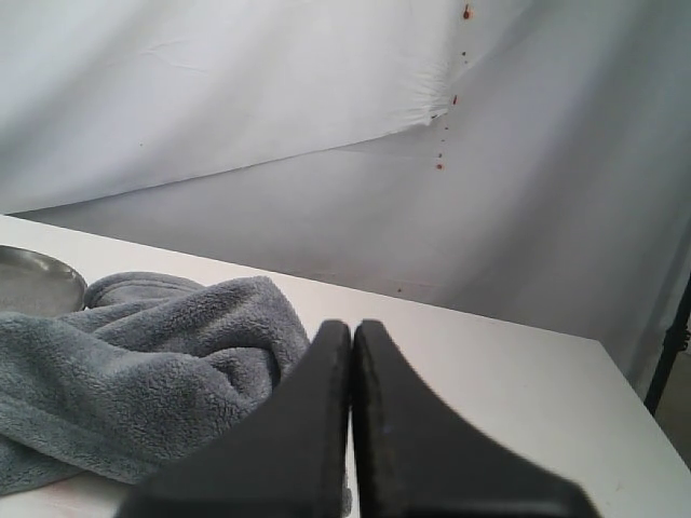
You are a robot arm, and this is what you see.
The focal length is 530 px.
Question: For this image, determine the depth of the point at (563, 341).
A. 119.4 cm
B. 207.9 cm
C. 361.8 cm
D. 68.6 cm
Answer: D

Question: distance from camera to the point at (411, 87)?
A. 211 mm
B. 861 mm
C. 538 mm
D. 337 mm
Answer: B

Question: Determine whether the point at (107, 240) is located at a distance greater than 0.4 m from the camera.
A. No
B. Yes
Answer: B

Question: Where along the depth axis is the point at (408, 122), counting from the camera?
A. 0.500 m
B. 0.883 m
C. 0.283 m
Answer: B

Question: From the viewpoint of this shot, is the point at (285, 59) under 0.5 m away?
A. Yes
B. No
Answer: B

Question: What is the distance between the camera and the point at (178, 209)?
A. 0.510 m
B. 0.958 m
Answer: B

